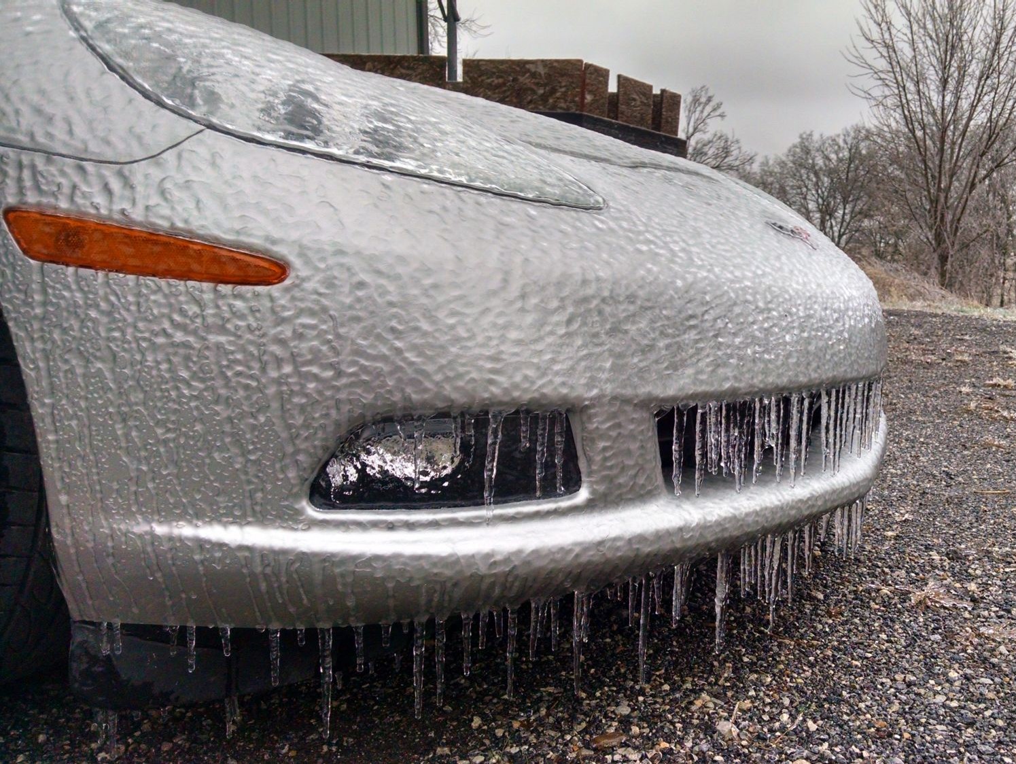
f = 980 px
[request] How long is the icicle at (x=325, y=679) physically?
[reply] about 0.13 metres
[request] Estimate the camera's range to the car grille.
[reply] about 1.36 metres
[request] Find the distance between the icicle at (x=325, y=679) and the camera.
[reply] about 1.20 metres
